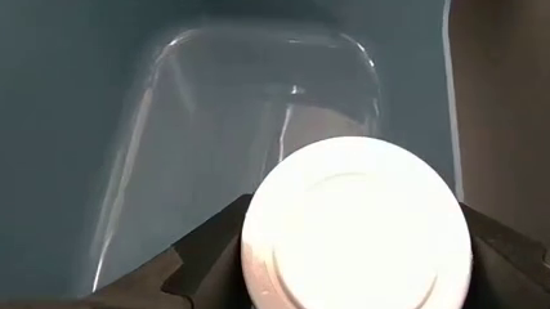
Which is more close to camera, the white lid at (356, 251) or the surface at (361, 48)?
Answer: the white lid at (356, 251)
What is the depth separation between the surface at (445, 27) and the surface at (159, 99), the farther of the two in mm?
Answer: ~74 mm
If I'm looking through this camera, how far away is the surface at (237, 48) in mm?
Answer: ~268 mm
